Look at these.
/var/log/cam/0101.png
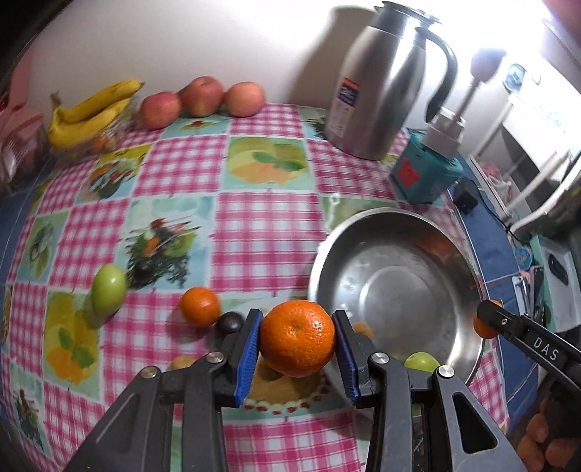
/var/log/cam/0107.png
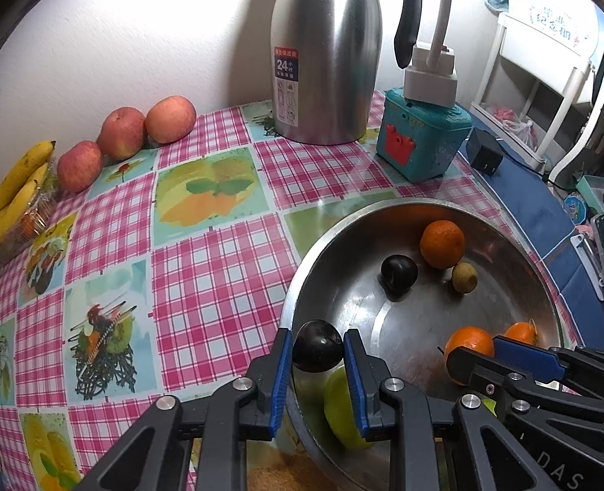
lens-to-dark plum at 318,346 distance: 113 millimetres
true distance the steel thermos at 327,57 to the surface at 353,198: 152 millimetres
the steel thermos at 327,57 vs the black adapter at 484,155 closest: the steel thermos
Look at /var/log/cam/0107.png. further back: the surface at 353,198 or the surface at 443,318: the surface at 353,198
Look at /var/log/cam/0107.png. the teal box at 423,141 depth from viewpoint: 211 millimetres
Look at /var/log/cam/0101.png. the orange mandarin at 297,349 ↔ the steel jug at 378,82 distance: 325 millimetres
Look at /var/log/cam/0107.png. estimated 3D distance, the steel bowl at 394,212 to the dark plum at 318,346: 127 millimetres
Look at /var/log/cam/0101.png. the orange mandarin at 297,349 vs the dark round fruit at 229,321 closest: the orange mandarin
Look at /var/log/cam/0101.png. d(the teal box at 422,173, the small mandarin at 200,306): 309 millimetres
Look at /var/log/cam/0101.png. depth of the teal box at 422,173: 264 millimetres
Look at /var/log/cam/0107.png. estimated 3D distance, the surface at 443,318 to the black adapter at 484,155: 240 millimetres
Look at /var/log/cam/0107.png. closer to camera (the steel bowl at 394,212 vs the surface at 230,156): the steel bowl at 394,212
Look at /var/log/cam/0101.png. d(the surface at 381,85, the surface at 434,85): 280 millimetres
